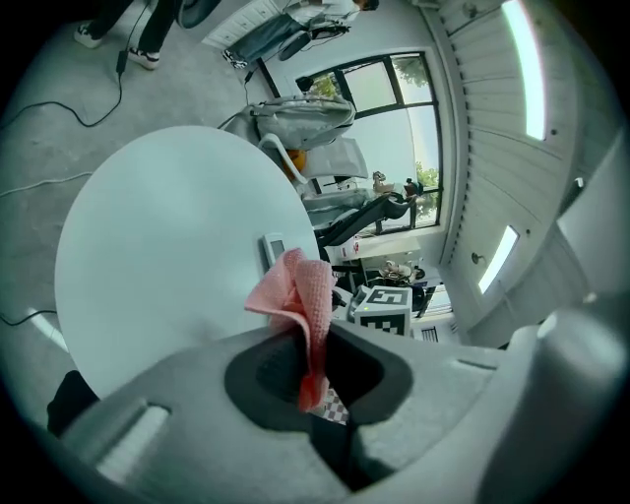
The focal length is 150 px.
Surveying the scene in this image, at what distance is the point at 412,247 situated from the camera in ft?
9.42

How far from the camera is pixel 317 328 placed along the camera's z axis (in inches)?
3.51

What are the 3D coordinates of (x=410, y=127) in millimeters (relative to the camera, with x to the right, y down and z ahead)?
(1709, -2149, 1922)

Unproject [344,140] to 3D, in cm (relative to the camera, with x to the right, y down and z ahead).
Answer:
(19.7, -72.3, 85.6)

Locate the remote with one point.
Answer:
[274,249]

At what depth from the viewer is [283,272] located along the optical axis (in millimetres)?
107

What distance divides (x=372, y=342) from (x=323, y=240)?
0.75 metres

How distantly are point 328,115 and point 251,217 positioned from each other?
64.4 cm

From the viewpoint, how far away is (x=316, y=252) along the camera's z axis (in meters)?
0.45

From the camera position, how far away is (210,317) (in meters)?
0.14

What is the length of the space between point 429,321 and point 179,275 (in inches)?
231.52

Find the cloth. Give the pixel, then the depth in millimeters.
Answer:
(300, 296), 98 millimeters

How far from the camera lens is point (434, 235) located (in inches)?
116.29

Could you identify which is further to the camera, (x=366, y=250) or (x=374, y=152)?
(x=366, y=250)

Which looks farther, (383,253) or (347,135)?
(383,253)

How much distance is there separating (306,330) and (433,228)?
13.358 feet

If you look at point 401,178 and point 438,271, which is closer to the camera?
point 401,178

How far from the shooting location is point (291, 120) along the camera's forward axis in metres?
0.52

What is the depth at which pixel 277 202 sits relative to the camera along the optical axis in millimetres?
296
